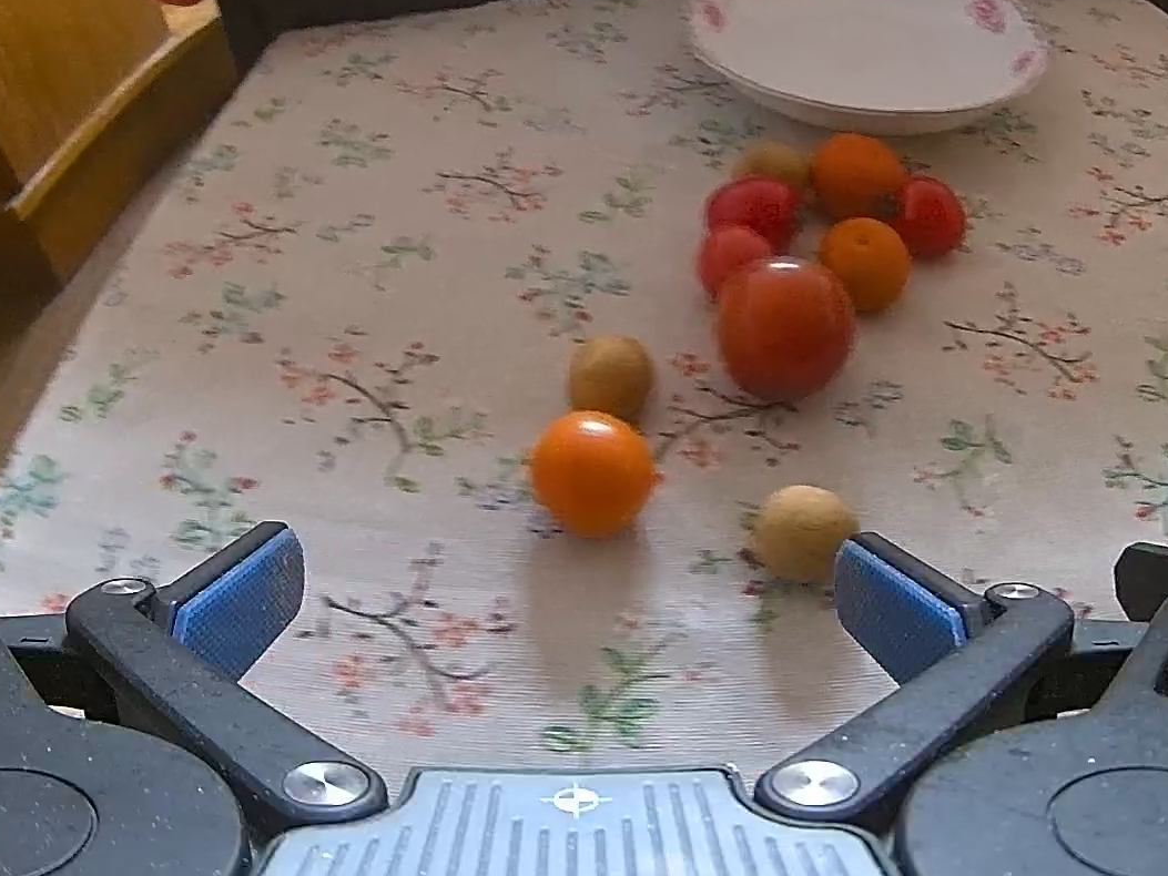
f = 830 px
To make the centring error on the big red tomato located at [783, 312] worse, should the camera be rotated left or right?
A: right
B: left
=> B
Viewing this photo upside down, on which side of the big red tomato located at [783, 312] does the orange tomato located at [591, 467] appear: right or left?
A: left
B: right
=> B
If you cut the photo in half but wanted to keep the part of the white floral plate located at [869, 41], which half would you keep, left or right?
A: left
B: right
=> B
